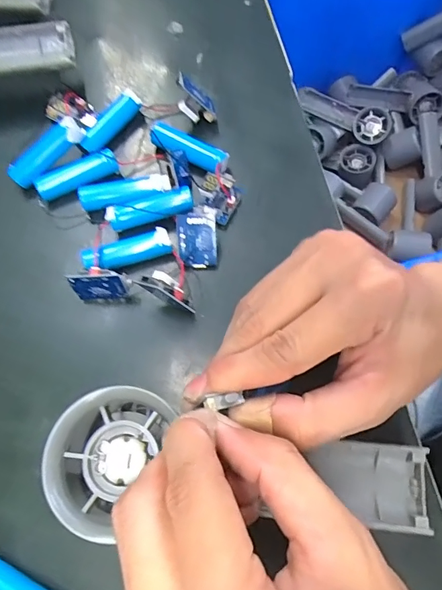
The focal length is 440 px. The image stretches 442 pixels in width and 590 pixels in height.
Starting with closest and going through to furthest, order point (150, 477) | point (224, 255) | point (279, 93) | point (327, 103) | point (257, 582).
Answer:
1. point (257, 582)
2. point (150, 477)
3. point (224, 255)
4. point (279, 93)
5. point (327, 103)

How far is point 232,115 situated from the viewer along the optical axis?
11.63 inches

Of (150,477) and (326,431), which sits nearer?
(150,477)

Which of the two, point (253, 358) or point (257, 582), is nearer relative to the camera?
point (257, 582)

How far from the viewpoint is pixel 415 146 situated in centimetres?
72.0

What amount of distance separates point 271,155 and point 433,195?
0.537 meters

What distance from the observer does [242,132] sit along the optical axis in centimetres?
29.2

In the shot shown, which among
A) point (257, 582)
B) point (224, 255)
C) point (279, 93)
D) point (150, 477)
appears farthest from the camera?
point (279, 93)

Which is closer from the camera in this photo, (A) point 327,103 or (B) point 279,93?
(B) point 279,93

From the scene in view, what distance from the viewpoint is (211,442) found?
14.2 cm

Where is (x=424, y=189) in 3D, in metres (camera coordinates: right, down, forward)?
(0.335, -0.174, 0.722)

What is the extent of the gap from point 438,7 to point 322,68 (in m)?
0.220

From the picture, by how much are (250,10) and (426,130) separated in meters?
0.518

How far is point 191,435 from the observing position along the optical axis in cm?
14.4

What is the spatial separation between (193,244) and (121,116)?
10.4 cm

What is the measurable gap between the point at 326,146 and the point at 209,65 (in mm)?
492

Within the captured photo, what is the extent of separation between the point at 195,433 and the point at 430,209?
27.74 inches

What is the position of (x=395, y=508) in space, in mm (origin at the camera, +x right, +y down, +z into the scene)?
(76, 94, 192)

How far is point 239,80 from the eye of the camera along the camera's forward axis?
0.306 m

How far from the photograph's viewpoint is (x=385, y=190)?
69.9cm

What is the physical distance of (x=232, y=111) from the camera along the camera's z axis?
11.64 inches

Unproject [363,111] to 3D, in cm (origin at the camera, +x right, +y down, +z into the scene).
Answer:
(22.9, -29.4, 70.4)

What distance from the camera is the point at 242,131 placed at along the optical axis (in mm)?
292
